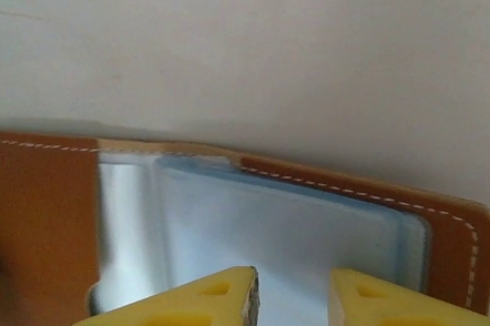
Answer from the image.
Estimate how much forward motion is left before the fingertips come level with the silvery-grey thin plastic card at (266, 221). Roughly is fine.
2 centimeters.
